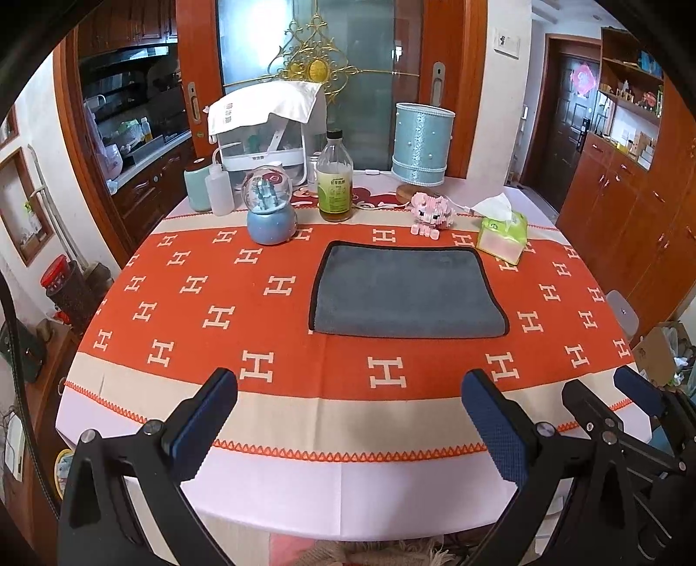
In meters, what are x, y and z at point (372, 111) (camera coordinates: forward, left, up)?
(0.687, -0.081, 0.570)

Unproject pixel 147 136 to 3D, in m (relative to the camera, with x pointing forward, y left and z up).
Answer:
(1.179, 1.331, 1.063)

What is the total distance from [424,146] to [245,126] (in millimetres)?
468

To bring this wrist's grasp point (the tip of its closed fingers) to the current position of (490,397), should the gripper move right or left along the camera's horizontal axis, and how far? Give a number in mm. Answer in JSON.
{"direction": "right", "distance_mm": 55}

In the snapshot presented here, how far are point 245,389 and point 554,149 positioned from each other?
3.578 meters

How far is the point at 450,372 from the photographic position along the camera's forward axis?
0.333m

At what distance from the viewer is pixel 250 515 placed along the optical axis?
0.687 feet

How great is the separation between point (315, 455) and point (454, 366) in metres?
0.215

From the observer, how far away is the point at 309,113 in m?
0.531

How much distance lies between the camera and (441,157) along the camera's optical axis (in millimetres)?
524

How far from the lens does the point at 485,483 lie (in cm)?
22.8

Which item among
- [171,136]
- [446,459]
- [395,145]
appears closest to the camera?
[446,459]

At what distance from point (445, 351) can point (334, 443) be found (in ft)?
0.641

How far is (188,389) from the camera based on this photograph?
0.310m

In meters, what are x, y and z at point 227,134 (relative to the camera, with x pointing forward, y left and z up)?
(0.579, 0.322, 0.436)

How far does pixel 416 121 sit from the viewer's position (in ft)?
1.536

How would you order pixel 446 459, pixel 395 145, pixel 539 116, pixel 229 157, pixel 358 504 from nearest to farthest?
pixel 358 504 < pixel 446 459 < pixel 395 145 < pixel 229 157 < pixel 539 116

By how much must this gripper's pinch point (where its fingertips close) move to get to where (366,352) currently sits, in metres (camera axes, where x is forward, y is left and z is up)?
(0.227, -0.028, -0.043)

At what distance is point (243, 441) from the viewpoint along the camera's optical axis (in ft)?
0.888

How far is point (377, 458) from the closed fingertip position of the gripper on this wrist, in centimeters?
20.3

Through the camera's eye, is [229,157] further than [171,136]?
No

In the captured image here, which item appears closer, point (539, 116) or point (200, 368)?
point (200, 368)

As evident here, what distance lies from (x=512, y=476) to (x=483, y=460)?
260 millimetres

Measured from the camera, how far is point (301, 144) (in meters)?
0.616

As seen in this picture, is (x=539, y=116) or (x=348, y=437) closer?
(x=348, y=437)

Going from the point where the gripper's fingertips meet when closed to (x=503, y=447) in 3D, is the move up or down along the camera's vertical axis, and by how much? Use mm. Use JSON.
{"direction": "down", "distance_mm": 18}

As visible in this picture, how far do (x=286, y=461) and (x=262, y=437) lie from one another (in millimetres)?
41
